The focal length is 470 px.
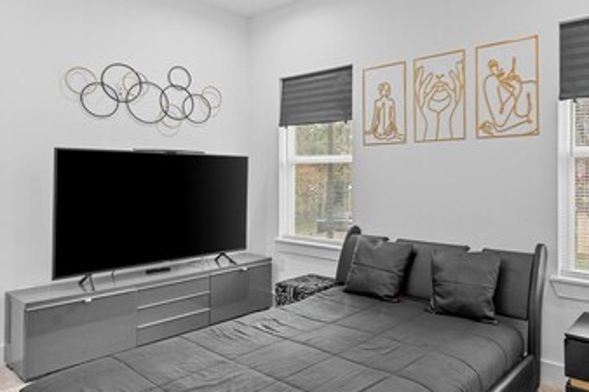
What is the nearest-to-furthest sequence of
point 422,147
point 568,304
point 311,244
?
1. point 568,304
2. point 422,147
3. point 311,244

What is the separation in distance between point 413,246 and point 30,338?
256 cm

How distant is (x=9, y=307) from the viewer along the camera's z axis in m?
3.65

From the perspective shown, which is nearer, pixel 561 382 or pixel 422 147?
pixel 561 382

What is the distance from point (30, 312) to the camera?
11.1ft

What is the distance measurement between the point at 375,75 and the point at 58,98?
244 centimetres

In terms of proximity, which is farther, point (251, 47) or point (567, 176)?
point (251, 47)

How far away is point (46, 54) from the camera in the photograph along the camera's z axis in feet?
12.6

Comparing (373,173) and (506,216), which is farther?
(373,173)

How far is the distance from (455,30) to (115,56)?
2765 millimetres

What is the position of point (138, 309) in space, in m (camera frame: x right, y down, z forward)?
(-1.11, 0.83, 3.81)

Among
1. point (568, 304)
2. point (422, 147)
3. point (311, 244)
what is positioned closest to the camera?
point (568, 304)

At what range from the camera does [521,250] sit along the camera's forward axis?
9.59 feet

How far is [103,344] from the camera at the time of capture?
12.0 ft

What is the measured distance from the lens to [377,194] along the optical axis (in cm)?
383

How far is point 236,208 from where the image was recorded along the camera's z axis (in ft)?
14.8

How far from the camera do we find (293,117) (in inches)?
180

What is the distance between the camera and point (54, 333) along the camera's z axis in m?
3.48

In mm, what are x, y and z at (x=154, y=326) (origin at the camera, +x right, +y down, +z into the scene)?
(-1026, 993, 3908)

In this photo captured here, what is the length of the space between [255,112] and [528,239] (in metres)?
3.06

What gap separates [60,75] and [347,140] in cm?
229

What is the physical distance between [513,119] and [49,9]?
137 inches

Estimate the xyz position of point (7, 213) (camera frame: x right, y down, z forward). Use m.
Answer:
(-1.96, 0.11, 3.74)
